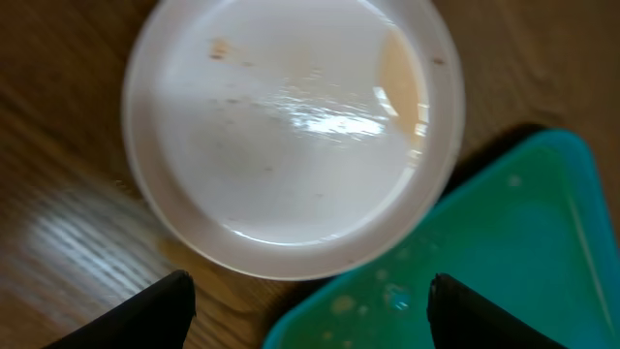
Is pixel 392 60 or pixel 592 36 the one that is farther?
pixel 592 36

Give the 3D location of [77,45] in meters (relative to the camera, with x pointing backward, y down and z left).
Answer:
(-0.164, -0.069, 0.123)

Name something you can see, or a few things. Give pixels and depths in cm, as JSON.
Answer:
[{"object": "top plate", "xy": [281, 145], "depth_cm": 19.5}]

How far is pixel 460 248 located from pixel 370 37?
0.587 feet

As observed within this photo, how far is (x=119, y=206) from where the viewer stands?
0.612 feet

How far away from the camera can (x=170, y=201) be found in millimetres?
184

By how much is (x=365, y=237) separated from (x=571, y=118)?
0.682ft

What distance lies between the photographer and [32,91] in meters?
0.16

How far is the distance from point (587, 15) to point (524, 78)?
7.0cm

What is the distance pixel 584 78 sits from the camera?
25.5 centimetres

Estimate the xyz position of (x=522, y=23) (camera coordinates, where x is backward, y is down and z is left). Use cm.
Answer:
(-23.0, -11.2, -15.6)

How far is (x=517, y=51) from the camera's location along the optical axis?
0.23 meters

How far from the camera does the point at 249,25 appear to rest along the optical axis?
172 millimetres

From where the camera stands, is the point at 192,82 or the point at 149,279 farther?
the point at 149,279

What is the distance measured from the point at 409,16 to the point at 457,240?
0.561ft

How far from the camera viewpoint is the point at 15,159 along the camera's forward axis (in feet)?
0.55

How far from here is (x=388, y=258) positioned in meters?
0.24
